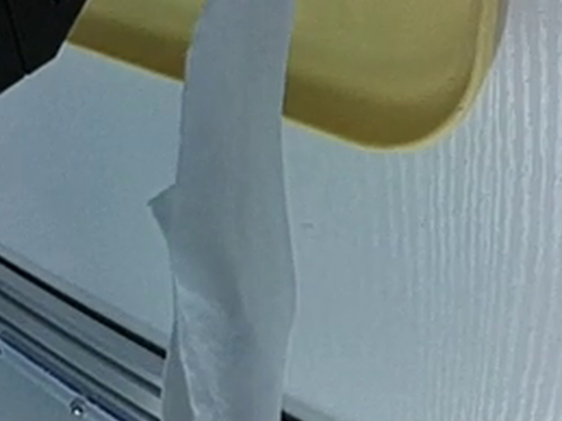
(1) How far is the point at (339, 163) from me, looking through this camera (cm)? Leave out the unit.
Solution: 22.9
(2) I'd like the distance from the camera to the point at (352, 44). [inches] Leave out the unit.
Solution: 7.9
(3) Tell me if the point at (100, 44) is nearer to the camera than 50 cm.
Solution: yes
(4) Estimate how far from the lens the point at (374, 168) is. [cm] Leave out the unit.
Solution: 22.1
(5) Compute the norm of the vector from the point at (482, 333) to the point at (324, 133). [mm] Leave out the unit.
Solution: 82
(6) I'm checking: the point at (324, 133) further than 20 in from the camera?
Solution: no
